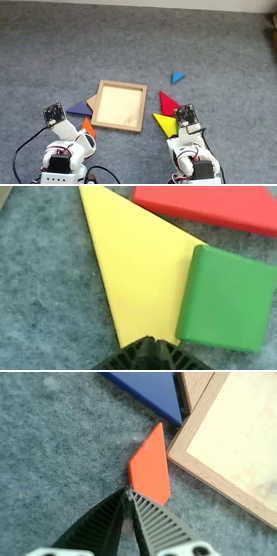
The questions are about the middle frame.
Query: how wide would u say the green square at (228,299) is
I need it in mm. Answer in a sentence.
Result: The true width of the green square at (228,299) is 33 mm.
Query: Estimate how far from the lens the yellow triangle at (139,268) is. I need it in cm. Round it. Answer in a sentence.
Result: Seen from the camera, the yellow triangle at (139,268) lies at a depth of 13 cm.
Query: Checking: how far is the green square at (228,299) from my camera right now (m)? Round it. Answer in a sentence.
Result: The green square at (228,299) appears at a camera distance of 0.12 m.
